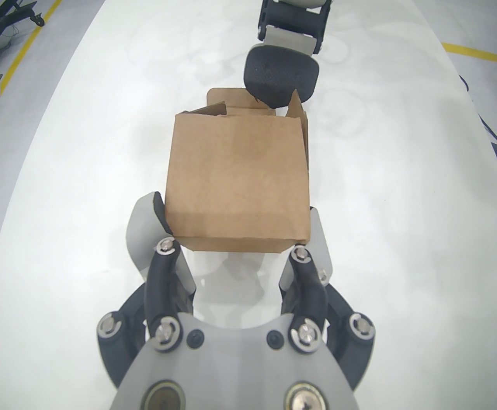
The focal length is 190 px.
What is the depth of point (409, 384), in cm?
13.6
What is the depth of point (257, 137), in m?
0.112
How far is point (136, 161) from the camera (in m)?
0.201
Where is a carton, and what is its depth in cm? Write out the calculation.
Pixel: (237, 171)
Endpoints: (167, 177), (308, 182)
Size in the image = √((308 - 167)² + (182 - 177)²) = 141 px
Actual size ≈ 8.0 cm
Depth = focal length · actual size / size in the image = 190 · 8.0 / 141 = 10.8 cm
